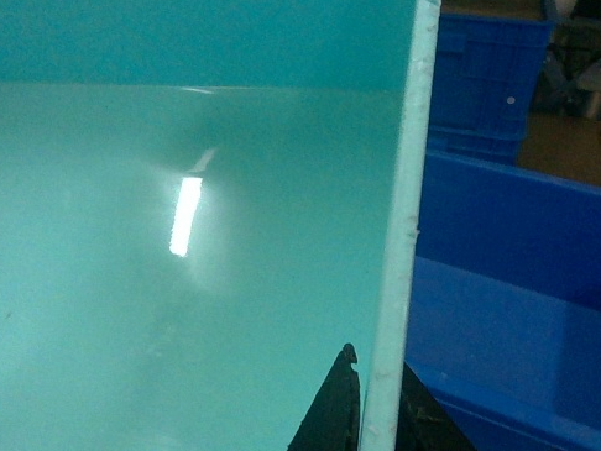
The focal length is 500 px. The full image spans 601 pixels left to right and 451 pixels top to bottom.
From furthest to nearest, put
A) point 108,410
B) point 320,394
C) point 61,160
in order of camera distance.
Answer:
1. point 61,160
2. point 108,410
3. point 320,394

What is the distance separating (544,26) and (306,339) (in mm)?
645

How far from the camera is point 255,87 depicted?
0.626ft

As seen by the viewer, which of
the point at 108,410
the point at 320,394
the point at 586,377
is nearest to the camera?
the point at 320,394

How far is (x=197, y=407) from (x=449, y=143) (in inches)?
26.55

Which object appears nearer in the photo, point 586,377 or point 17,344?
point 17,344

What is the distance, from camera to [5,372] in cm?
17.7

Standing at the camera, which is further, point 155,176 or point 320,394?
point 155,176

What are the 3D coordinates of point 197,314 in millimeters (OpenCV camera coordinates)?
(-35, 31, 169)

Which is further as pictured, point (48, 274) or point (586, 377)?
point (586, 377)

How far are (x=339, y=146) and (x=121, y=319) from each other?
0.10 m

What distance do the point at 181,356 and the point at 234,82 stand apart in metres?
0.10

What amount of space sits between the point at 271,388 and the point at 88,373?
6.6 cm

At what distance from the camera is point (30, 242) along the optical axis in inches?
7.53

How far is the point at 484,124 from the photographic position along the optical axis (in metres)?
0.72

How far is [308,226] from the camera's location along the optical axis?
0.552ft

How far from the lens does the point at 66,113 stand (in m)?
0.21

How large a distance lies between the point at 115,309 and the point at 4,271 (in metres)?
0.05

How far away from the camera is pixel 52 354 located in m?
0.18

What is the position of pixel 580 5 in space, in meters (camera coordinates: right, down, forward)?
(0.634, -0.498, 1.102)

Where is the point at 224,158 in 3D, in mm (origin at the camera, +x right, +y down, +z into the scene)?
(-27, -24, 183)

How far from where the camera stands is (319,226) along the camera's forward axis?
0.549ft

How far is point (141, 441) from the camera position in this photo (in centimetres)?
15.7
